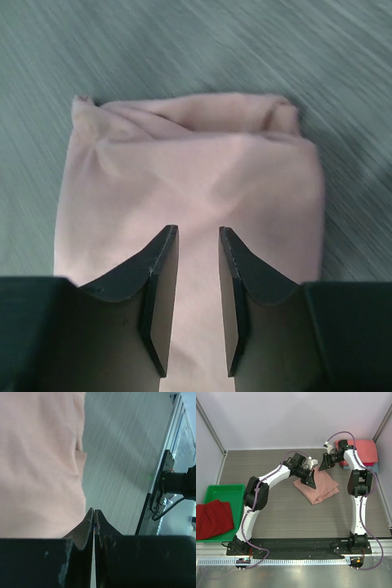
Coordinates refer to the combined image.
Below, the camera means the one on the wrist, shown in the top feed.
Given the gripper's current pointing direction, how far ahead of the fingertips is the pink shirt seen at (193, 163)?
5.3 cm

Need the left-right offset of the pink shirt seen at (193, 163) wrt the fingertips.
Left 0.3 cm

